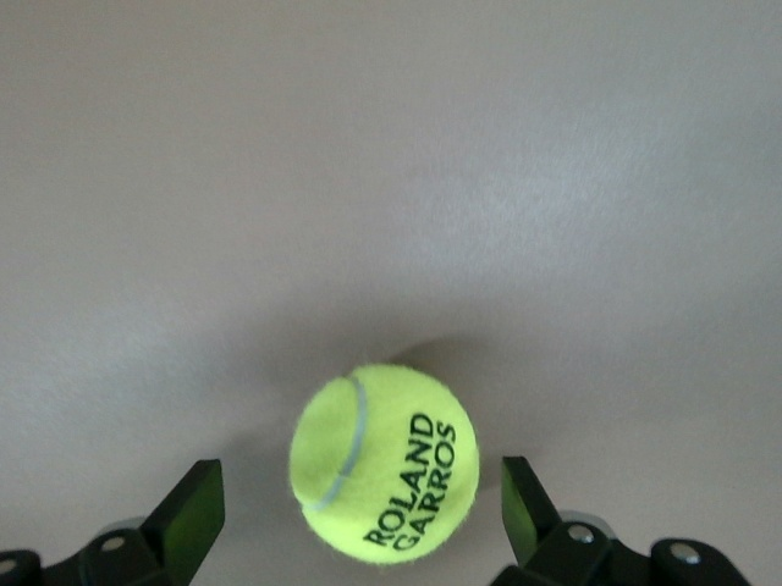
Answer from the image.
The end effector reaches the ball at x=384, y=462 with its fingertips after moving 0.8 centimetres right, 0.8 centimetres up and 1.2 centimetres back.
